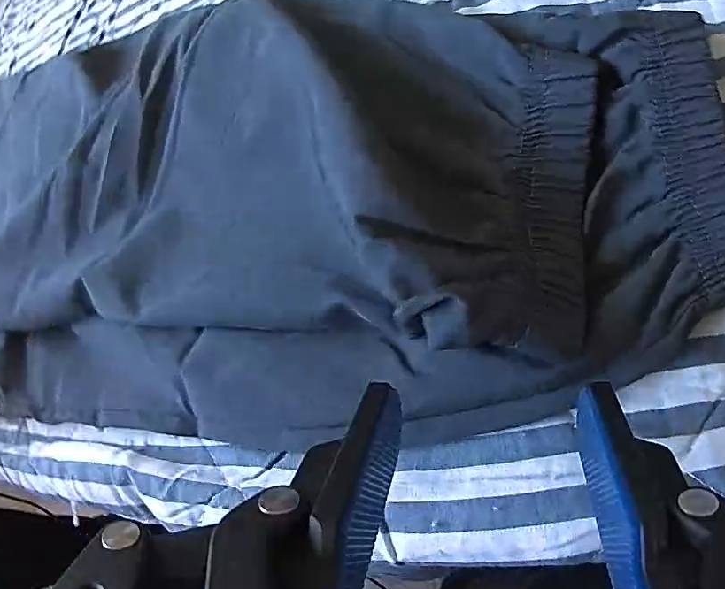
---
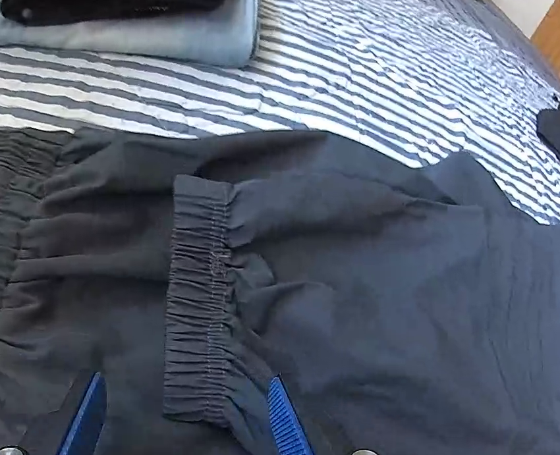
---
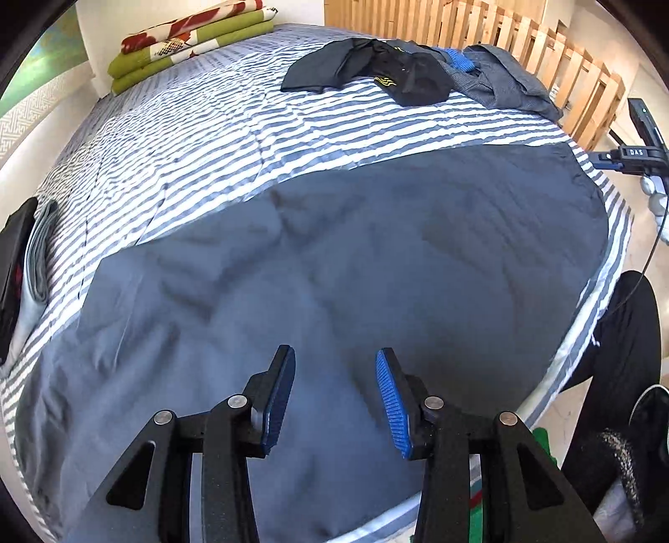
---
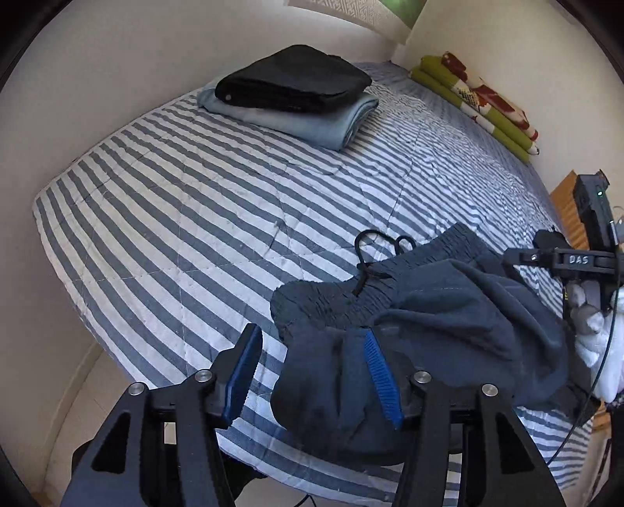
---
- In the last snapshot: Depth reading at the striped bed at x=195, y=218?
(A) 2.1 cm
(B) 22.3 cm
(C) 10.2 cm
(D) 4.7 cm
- B
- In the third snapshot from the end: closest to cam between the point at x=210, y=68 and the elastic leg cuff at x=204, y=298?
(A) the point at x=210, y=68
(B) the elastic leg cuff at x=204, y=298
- B
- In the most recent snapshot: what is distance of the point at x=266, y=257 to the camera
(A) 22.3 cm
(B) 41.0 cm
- A
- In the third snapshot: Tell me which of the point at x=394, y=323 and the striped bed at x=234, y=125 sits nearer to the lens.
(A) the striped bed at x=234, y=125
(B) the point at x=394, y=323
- B
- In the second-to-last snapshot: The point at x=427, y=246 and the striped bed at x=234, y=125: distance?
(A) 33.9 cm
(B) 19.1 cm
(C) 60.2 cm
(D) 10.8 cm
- A
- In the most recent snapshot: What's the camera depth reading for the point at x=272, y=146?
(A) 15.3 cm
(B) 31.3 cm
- B
